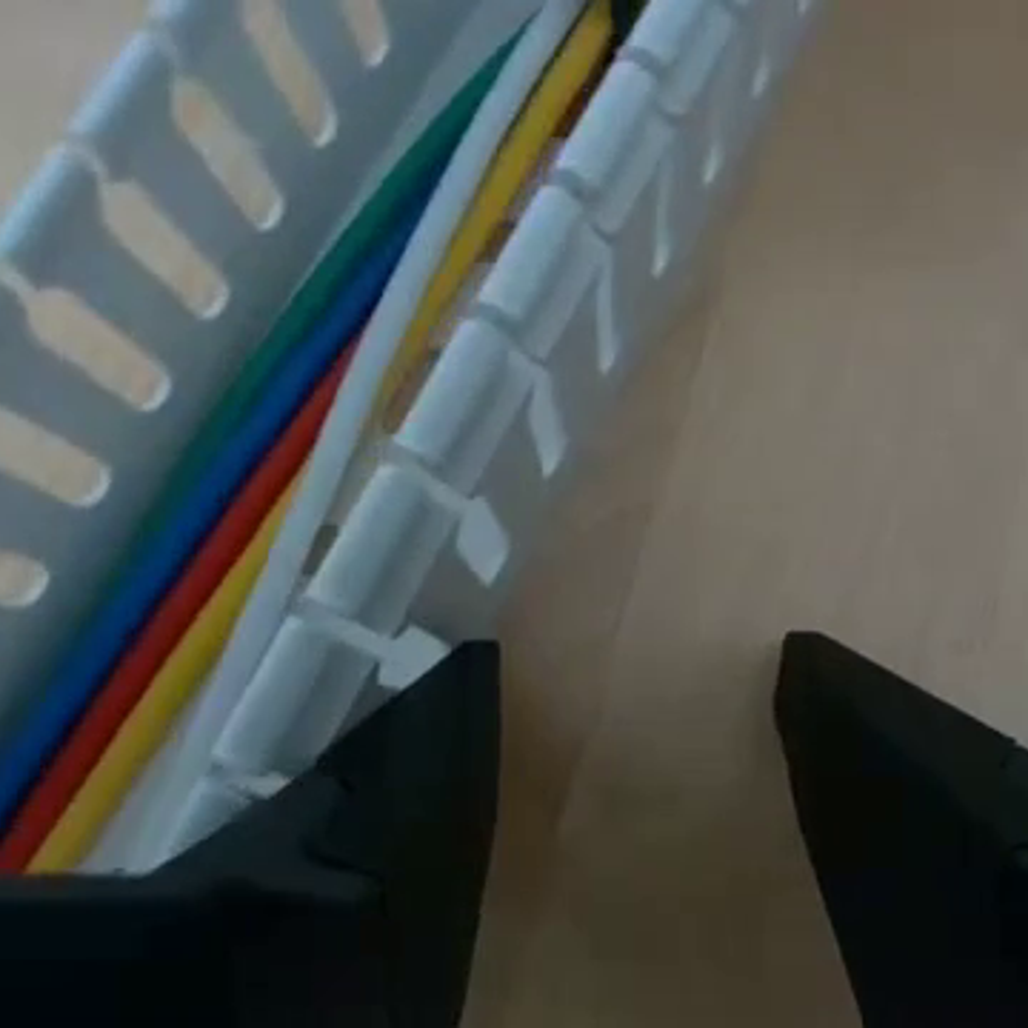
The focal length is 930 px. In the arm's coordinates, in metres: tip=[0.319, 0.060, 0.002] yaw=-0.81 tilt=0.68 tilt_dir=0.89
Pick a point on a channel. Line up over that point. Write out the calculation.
Channel: at (118, 372)
Going straight down, the gripper lands at: (636, 688)
Offset right in the picture ≈ -0.063 m
Offset up in the picture ≈ 0.038 m
Picture right, in the arm's axes = (cos(yaw), sin(yaw)) = (cos(-0.81), sin(-0.81)) = (0.689, -0.724)
Picture up, in the arm's axes = (-sin(yaw), cos(yaw)) = (0.724, 0.689)
Move = offset right × picture right + offset up × picture up = -0.063 × (0.689, -0.724) + 0.038 × (0.724, 0.689) = (-0.016, 0.072) m
Goal = tip + move = (0.319, 0.060) + (-0.016, 0.072) = (0.303, 0.132) m
Distance to move = √((-0.016)² + 0.072²) = 0.074 m
Already lined up (within 0.02 m)? 0.074 ≥ 0.02, so no
